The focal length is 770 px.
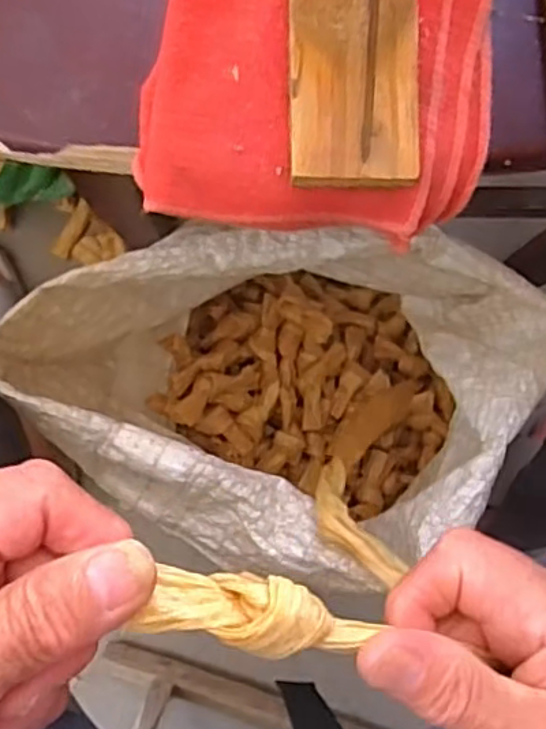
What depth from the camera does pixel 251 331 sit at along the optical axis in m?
0.679

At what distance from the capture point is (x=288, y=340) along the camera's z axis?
0.682m

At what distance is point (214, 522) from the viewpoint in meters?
0.507

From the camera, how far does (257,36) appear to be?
0.382 m

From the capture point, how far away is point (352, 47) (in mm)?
366

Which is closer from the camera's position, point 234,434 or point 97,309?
point 97,309

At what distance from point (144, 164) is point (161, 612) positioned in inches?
9.00

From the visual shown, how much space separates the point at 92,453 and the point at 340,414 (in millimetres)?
250

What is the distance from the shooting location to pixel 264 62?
38.0cm

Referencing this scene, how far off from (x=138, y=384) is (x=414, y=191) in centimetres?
36.4

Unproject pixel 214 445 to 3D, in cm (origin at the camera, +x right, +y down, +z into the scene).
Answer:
(-4.8, 6.9, 65.3)

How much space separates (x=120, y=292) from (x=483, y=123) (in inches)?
11.36

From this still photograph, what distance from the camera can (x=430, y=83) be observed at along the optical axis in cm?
38.1

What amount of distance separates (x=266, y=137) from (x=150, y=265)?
0.503 ft

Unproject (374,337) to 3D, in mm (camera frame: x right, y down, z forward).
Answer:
(94, -24, 710)

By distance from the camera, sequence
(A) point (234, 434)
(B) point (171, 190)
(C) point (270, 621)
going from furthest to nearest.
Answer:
1. (A) point (234, 434)
2. (B) point (171, 190)
3. (C) point (270, 621)

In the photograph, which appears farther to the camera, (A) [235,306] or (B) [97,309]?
(A) [235,306]

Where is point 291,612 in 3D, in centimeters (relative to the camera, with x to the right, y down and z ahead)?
(0.5, 7.0, 21.4)

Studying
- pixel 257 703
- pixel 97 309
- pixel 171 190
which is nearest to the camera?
pixel 171 190

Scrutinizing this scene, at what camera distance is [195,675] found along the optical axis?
0.751 m

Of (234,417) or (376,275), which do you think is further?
(234,417)

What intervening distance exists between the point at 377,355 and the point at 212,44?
14.77 inches

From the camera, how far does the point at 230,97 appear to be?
1.248 ft
